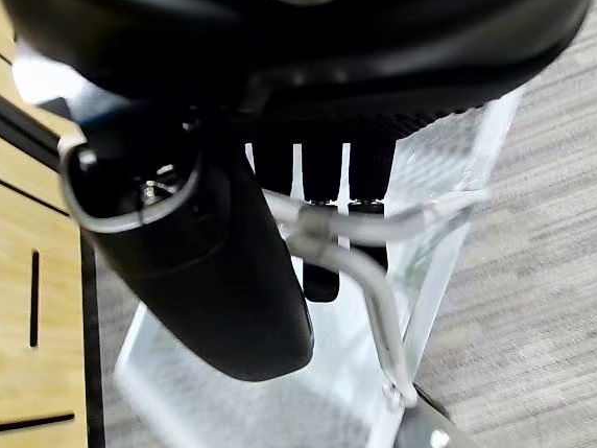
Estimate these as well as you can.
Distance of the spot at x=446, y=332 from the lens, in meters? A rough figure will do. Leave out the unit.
0.57
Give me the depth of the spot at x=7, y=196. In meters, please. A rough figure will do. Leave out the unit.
0.62
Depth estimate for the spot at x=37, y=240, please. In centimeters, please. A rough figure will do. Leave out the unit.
64
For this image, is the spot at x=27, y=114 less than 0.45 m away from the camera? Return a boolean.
false
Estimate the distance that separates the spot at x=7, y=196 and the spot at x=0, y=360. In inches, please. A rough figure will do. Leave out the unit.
13
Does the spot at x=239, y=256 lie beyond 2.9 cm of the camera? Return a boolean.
true
